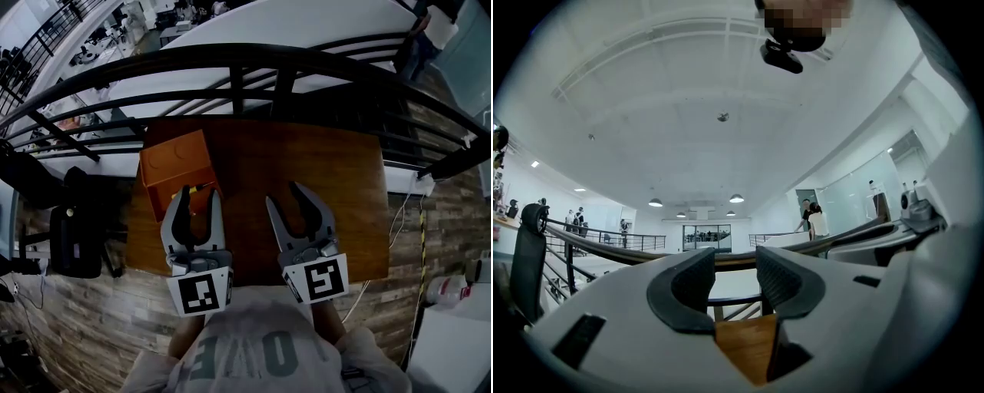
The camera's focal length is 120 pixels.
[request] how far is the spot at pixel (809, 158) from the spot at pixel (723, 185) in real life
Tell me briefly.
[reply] ~3.12 m
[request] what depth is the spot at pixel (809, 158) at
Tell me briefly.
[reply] 1.89 m or so.
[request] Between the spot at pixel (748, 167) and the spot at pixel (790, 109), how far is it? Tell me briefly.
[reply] Roughly 2.03 m in a straight line.
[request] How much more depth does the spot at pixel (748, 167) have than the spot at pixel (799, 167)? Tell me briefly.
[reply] My estimate is 1.42 m.
